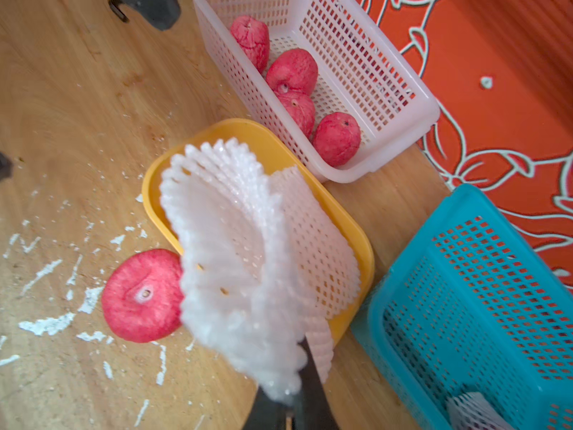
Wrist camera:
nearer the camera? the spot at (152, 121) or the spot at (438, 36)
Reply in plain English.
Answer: Closer: the spot at (152, 121)
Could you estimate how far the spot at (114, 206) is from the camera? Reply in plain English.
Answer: It's 0.274 m away.
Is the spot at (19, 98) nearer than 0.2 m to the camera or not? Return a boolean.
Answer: False
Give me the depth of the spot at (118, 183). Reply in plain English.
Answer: Looks like 0.284 m.
